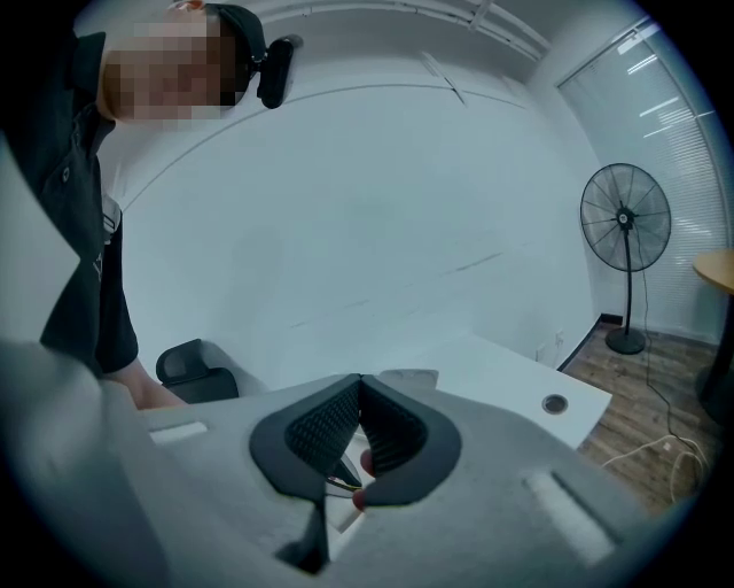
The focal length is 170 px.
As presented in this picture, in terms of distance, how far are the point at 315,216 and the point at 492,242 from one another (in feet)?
2.722

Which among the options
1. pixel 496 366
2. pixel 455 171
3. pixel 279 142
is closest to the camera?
pixel 496 366

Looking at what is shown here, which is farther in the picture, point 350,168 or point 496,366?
point 350,168

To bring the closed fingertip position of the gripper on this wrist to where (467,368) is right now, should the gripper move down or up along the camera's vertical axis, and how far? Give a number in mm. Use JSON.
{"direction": "down", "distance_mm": 220}

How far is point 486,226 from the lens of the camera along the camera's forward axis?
2.353 ft

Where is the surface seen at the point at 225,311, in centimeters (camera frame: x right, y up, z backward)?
(-59.9, -9.1, -63.0)

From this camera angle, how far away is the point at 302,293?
65.8 cm

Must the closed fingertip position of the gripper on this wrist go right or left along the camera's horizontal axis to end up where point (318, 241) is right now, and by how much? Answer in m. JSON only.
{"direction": "left", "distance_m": 0.173}

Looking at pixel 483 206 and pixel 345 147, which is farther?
pixel 483 206

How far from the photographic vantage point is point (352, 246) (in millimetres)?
667

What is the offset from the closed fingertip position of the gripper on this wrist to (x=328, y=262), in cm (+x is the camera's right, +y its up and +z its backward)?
(-13.1, 16.3, -55.5)

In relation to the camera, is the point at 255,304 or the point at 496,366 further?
the point at 255,304

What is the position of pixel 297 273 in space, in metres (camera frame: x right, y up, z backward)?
(-0.261, 0.066, -0.653)

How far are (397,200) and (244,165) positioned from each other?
2.362ft

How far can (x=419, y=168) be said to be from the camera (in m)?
0.676

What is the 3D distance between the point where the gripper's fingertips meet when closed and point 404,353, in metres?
0.659

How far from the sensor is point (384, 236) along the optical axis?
677 millimetres

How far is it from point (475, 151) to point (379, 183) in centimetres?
62.7

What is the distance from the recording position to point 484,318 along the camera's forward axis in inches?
28.91

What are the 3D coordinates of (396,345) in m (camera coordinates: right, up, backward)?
(0.134, -0.227, -0.699)

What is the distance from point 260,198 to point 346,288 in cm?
53.7

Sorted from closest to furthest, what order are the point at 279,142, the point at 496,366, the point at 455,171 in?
the point at 496,366 < the point at 279,142 < the point at 455,171

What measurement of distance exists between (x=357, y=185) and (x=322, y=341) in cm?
65.8

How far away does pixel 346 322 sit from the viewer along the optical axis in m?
0.678

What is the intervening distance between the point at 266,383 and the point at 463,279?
0.996 meters

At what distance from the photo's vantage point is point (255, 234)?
62.8 cm

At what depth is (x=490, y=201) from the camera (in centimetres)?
71.5
